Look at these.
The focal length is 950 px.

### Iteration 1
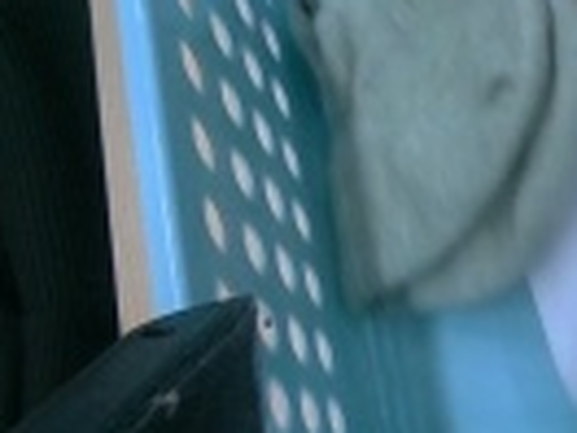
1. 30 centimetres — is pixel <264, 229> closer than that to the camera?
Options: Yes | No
Yes

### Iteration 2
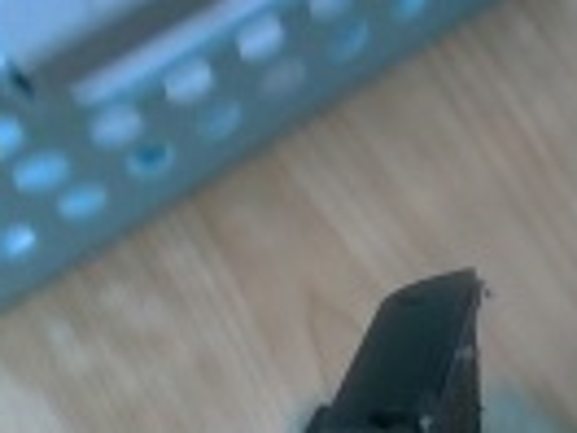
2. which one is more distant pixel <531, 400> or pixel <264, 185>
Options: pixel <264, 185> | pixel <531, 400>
pixel <264, 185>
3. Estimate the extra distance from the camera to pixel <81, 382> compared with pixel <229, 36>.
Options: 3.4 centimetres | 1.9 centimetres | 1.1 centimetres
3.4 centimetres

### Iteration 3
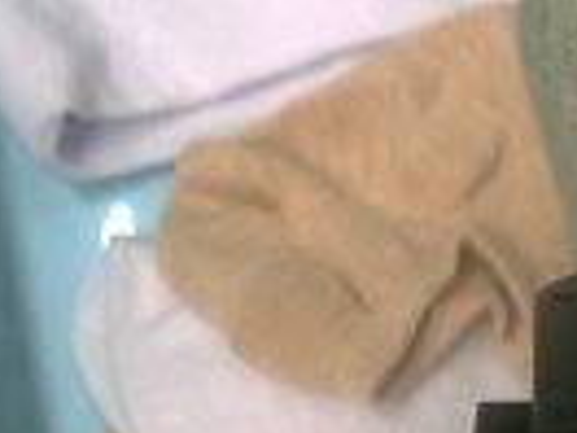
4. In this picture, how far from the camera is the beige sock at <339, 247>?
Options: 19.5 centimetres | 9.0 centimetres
19.5 centimetres
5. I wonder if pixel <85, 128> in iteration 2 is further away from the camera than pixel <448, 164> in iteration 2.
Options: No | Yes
No

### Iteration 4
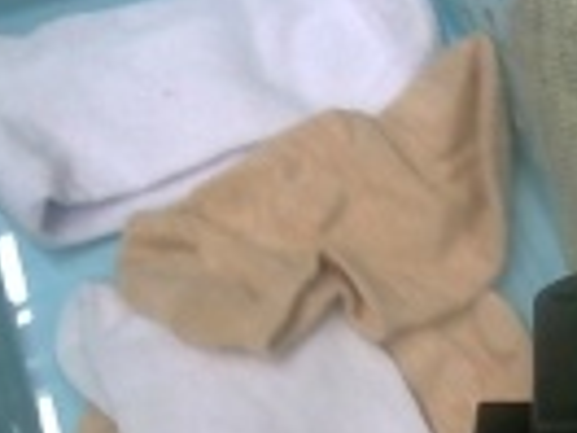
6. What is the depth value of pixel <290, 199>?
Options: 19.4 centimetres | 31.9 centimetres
31.9 centimetres
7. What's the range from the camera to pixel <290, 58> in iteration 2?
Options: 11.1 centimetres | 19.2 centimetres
19.2 centimetres
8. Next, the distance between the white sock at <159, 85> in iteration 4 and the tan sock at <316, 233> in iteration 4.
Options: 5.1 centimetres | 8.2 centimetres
8.2 centimetres
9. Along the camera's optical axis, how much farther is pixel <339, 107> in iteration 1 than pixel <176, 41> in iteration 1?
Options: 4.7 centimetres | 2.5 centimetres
4.7 centimetres
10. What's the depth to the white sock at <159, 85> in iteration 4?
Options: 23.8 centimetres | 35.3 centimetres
35.3 centimetres
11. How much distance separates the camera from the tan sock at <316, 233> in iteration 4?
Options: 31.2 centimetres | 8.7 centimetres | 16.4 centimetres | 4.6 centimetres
31.2 centimetres
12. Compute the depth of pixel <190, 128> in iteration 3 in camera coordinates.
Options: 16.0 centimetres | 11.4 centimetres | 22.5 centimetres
22.5 centimetres
